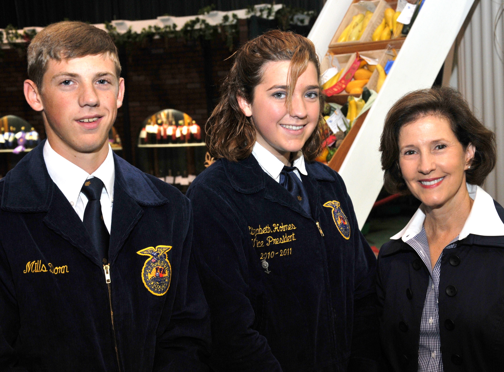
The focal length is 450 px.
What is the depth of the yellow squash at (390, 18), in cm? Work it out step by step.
Edge pixels: (391, 8), (392, 31)
Actual size ~ 17.9 cm
Size in the image = sqrt((392 - 391)**2 + (31 - 8)**2) = 23 px
Depth = focal length * actual size / size in the image = 450 * 17.9 / 23 = 350.2 cm
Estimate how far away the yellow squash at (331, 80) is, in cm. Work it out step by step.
Edge pixels: (322, 87), (344, 69)
Actual size ~ 21.6 cm
Size in the image = sqrt((344 - 322)**2 + (87 - 69)**2) = 28 px
Depth = focal length * actual size / size in the image = 450 * 21.6 / 28 = 347.1 cm
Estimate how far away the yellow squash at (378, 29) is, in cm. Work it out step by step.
Edge pixels: (384, 18), (374, 41)
Actual size ~ 18.8 cm
Size in the image = sqrt((384 - 374)**2 + (41 - 18)**2) = 25 px
Depth = focal length * actual size / size in the image = 450 * 18.8 / 25 = 338.4 cm
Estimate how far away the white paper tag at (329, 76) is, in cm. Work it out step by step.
Edge pixels: (320, 83), (339, 68)
Actual size ~ 18.3 cm
Size in the image = sqrt((339 - 320)**2 + (83 - 68)**2) = 24 px
Depth = focal length * actual size / size in the image = 450 * 18.3 / 24 = 343.1 cm
